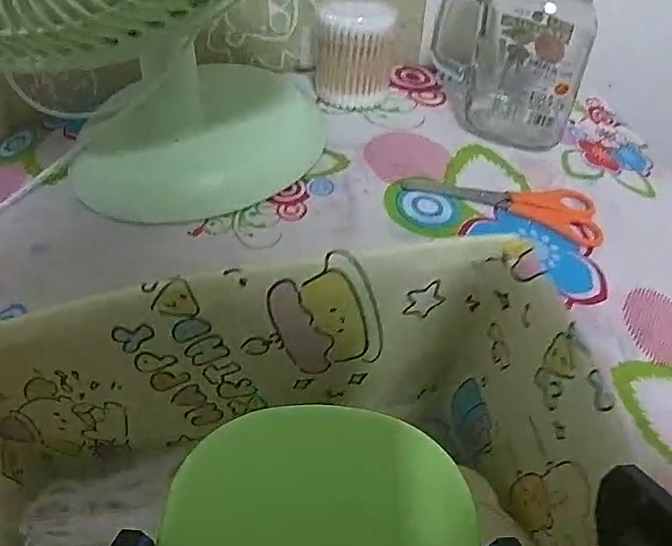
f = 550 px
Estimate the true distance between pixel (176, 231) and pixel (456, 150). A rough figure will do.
8 inches.
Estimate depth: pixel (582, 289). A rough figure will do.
11 inches.
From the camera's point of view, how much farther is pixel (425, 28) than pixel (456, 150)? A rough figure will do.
3 inches.
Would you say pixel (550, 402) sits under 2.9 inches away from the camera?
No.
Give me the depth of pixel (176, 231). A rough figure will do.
12 inches.
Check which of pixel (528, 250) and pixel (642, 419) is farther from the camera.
Pixel (642, 419).
